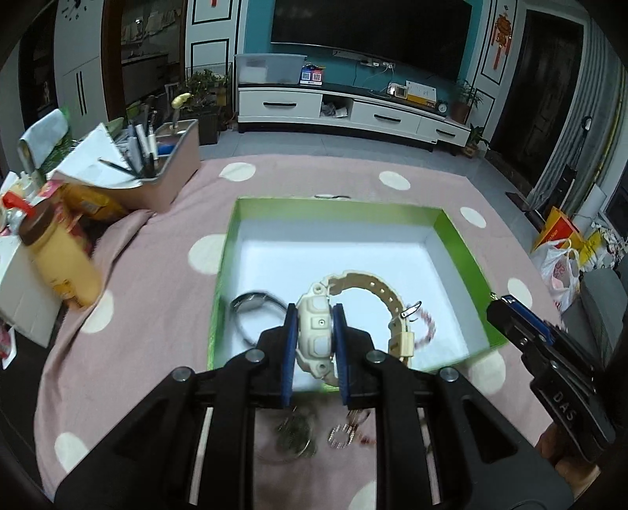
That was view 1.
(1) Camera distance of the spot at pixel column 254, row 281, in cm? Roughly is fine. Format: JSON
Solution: {"estimate_cm": 27}
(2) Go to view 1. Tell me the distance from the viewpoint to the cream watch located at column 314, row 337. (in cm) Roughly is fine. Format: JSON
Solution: {"estimate_cm": 10}
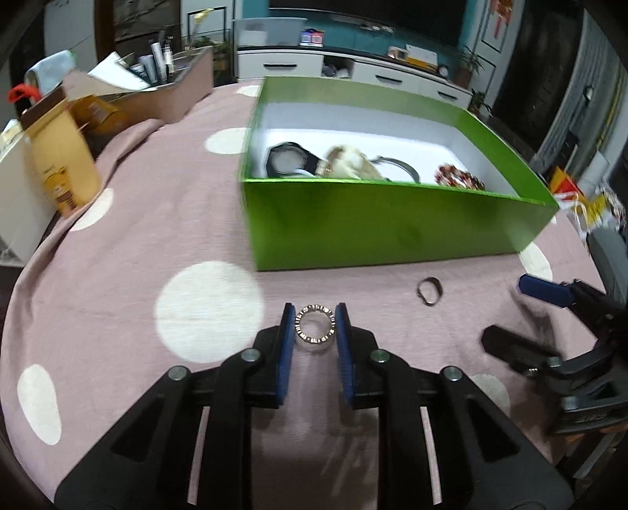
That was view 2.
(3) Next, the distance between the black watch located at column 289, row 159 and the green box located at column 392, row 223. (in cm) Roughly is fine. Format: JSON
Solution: {"estimate_cm": 11}
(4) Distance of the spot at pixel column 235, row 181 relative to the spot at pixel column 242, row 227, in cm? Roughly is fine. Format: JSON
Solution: {"estimate_cm": 6}
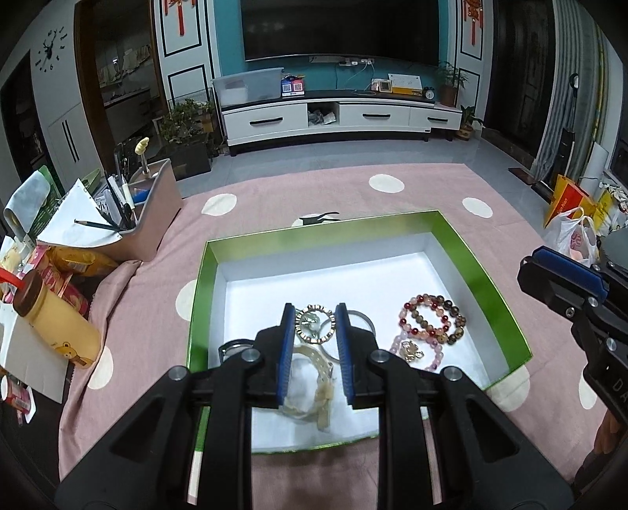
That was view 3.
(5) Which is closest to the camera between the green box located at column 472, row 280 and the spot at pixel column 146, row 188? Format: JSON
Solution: {"estimate": "green box located at column 472, row 280"}
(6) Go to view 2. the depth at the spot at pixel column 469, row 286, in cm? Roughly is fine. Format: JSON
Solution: {"estimate_cm": 16}
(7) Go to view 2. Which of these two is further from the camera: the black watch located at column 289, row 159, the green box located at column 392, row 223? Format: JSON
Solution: {"estimate": "black watch"}
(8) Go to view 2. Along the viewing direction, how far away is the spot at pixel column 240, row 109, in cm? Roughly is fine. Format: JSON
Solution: {"estimate_cm": 31}
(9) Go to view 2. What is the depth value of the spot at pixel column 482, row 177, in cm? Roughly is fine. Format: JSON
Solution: {"estimate_cm": 25}
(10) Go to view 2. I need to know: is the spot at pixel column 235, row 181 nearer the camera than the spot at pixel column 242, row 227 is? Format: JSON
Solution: {"estimate": false}
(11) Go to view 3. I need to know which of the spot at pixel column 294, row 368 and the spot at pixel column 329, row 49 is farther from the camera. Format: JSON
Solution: {"estimate": "spot at pixel column 329, row 49"}
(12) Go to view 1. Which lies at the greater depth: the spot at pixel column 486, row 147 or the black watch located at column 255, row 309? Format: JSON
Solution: {"estimate": "spot at pixel column 486, row 147"}
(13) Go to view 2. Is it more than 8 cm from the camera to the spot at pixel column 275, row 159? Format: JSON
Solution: {"estimate": true}
